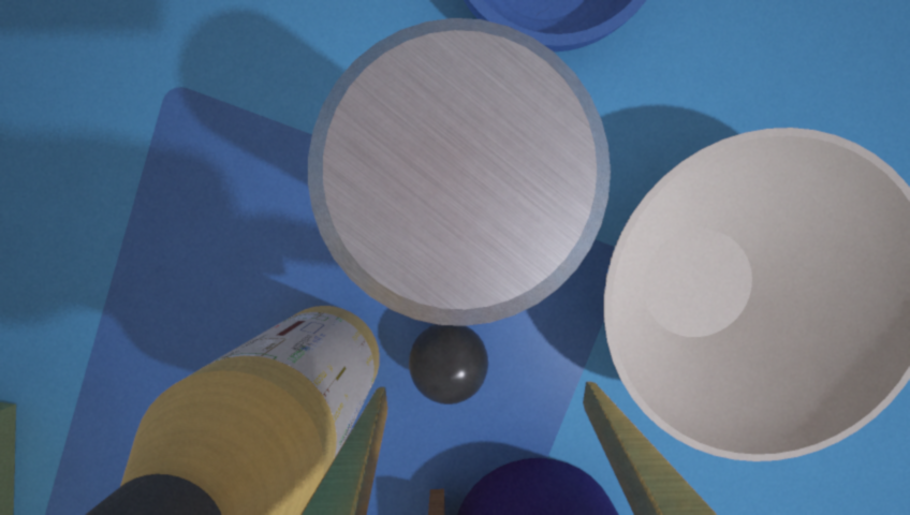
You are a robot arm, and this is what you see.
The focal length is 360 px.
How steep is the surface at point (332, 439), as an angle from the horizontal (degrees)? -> 89°
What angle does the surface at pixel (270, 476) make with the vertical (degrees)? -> 33°
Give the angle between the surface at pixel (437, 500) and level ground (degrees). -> 90°
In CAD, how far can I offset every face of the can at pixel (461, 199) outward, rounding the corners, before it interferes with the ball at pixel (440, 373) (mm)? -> 30 millimetres
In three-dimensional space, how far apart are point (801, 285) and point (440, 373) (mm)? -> 187 millimetres
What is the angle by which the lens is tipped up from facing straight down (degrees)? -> 5°
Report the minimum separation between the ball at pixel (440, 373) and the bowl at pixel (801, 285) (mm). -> 55 millimetres
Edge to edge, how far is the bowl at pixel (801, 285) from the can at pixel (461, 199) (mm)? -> 41 millimetres
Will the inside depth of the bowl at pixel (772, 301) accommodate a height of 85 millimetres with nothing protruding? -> No
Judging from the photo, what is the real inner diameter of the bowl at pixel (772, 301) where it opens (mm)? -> 134 millimetres
